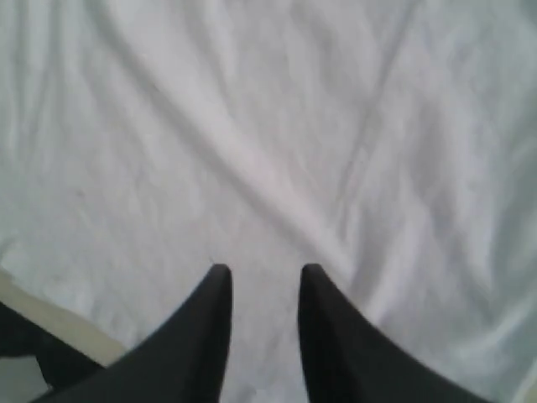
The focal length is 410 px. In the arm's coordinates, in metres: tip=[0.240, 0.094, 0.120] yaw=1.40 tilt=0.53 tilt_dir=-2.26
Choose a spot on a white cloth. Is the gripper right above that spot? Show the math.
White cloth: pixel (263, 138)
Spot straight below the gripper: (361, 224)
Offset right in the image: about -0.060 m
Offset up in the image: about 0.047 m
Image right, in the arm's axes = (cos(yaw), sin(yaw)) = (cos(1.40), sin(1.40)) = (0.170, 0.985)
Image up, in the arm's axes = (-sin(yaw), cos(yaw)) = (-0.985, 0.170)
Move = offset right * image right + offset up * image up = -0.060 * (0.170, 0.985) + 0.047 * (-0.985, 0.170) = (-0.056, -0.051) m
Goal = tip + move = (0.240, 0.094) + (-0.056, -0.051) = (0.184, 0.043) m
Length of the move = sqrt((-0.056)^2 + (-0.051)^2) = 0.076 m
Lined up (within 0.02 m)? 0.076 >= 0.02, so no
